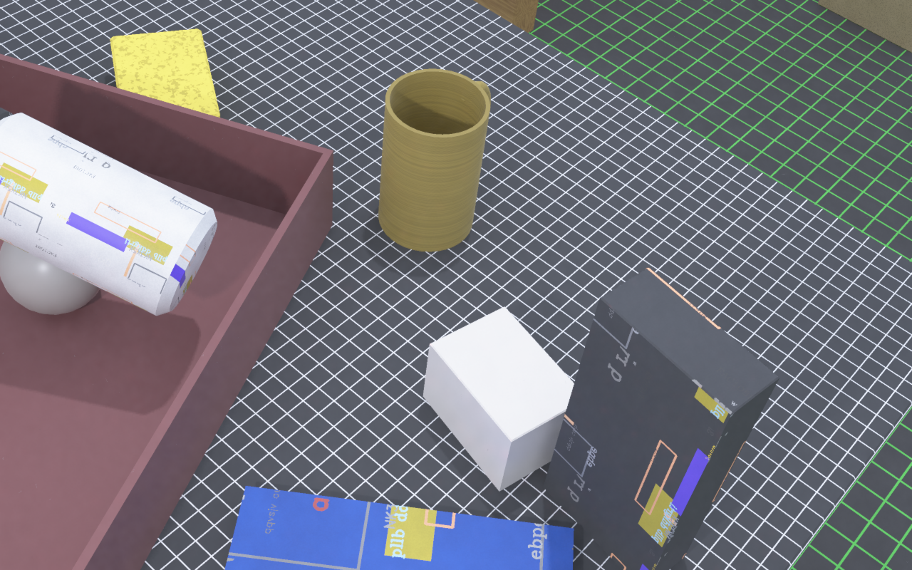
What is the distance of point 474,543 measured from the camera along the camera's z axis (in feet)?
2.14

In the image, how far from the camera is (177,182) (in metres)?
0.84

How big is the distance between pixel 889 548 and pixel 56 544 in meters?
1.31

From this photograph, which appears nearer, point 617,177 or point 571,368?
point 571,368

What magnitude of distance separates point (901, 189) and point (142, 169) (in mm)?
1677

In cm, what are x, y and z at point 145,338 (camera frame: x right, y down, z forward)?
(-20.7, 3.5, 74.0)

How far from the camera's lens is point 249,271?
787 millimetres

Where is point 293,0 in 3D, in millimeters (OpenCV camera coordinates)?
(-147, -257, 1005)

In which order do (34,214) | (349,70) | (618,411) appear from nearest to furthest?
(618,411)
(34,214)
(349,70)

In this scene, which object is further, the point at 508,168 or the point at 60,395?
the point at 508,168

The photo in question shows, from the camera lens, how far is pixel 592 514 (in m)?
0.66

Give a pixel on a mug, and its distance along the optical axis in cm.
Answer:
(429,162), 75.2 cm

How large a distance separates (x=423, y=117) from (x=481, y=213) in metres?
0.09

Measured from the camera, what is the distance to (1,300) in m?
0.75

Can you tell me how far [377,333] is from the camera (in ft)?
2.51

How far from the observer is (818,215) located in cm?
88.5

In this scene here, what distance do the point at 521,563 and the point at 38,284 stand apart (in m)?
0.35

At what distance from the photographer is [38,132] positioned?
656 mm
